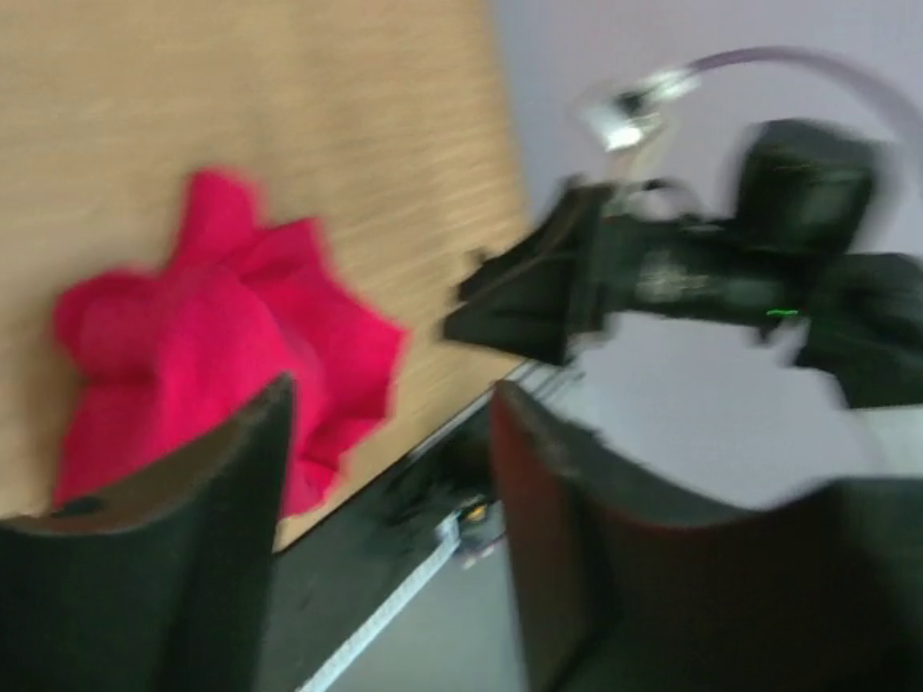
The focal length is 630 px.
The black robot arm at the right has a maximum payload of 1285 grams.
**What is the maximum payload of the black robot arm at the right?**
Its maximum payload is 1285 grams.

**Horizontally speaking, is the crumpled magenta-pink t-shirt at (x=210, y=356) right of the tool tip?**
nope

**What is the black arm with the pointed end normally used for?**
It is a robot arm, normally used to grip and move objects.

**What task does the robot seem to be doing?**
It seems to be handling or folding a piece of cloth on a table.

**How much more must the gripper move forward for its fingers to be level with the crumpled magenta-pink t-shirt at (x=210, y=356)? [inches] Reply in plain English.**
Projected onto the approach axis, the distance from the fingertips to the crumpled magenta-pink t-shirt at (x=210, y=356) comes to 5.4 inches.

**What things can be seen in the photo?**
Crumpled cloth, wooden surface, black robot arm, gripper jaws, cable

